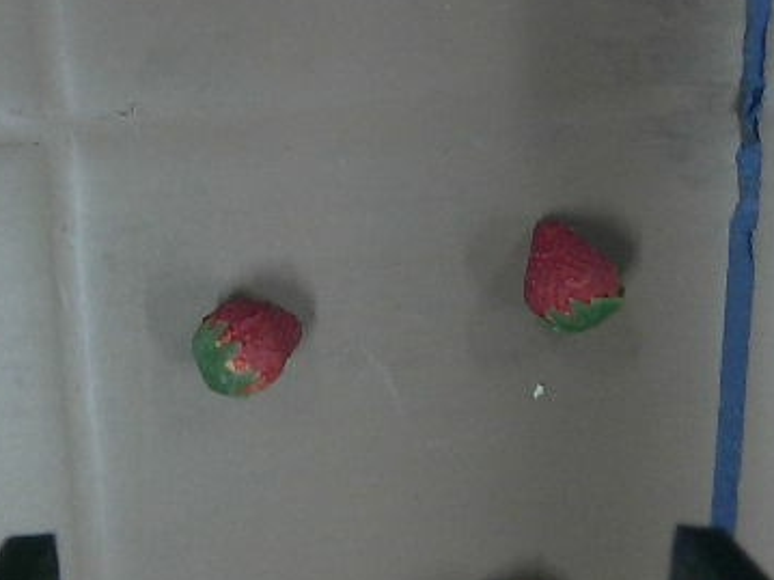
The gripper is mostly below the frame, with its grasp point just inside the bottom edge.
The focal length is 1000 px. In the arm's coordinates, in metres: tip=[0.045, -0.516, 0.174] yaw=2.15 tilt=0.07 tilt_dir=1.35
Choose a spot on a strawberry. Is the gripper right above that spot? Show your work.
Strawberry: at (574, 290)
Going straight down, the gripper lands at: (296, 279)
Error right in the image ≈ 0.087 m
Error up in the image ≈ 0.000 m
Image right, in the arm's axes = (cos(yaw), sin(yaw)) = (cos(2.15), sin(2.15)) = (-0.547, 0.837)
Image up, in the arm's axes = (-sin(yaw), cos(yaw)) = (-0.837, -0.547)
Move = error right * image right + error up * image up = 0.087 * (-0.547, 0.837) + 0.000 * (-0.837, -0.547) = (-0.048, 0.073) m
Target = tip + move = (0.045, -0.516) + (-0.048, 0.073) = (-0.003, -0.443) m
Distance to move = sqrt((-0.048)^2 + 0.073^2) = 0.087 m
Lined up (within 0.02 m)? 0.087 >= 0.02, so no
